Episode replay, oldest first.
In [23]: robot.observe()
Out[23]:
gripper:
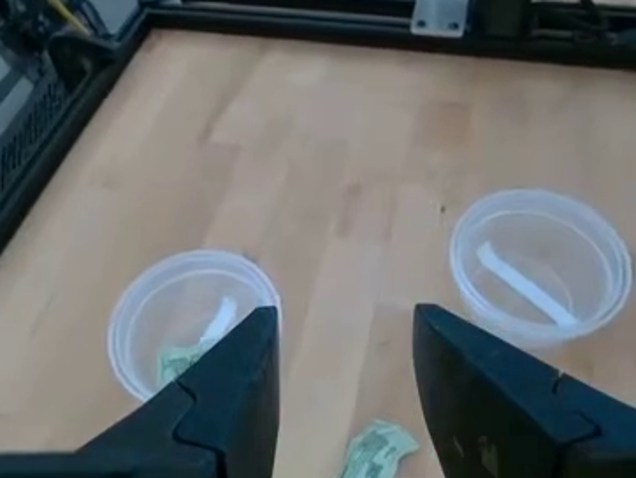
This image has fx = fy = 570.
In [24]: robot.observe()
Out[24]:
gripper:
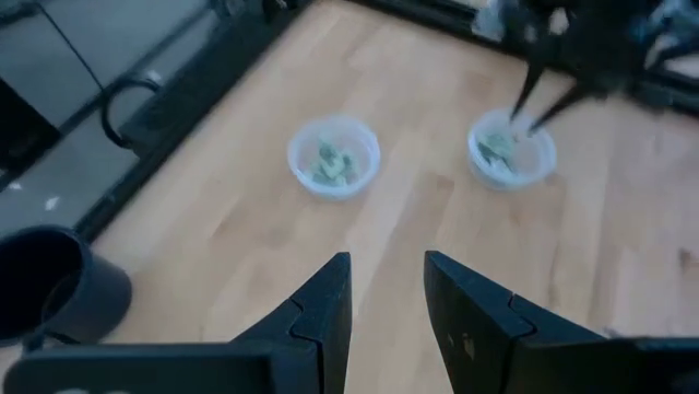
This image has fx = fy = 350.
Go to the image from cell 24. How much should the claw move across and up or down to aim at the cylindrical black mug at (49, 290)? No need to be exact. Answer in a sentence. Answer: The planar move that aligns the end effector with the cylindrical black mug at (49, 290) is 32 centimetres to the left and 15 centimetres down.
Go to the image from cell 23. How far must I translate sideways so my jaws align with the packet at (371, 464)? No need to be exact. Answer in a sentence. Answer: The lateral offset of the packet at (371, 464) from the gripper fingertips is 4 centimetres to the right.
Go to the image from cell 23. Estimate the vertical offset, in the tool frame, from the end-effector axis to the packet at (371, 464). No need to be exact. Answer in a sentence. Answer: To bring the jaws onto the packet at (371, 464) vertically in the wrist view, the gripper should travel 19 centimetres down.
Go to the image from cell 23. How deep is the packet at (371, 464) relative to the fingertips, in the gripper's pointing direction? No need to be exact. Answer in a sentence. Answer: The approach depth from the fingertips to the packet at (371, 464) is about 17 centimetres.
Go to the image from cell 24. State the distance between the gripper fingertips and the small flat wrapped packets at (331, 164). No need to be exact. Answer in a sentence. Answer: Distance from the claw tips to the small flat wrapped packets at (331, 164) is estimated at 34 centimetres.
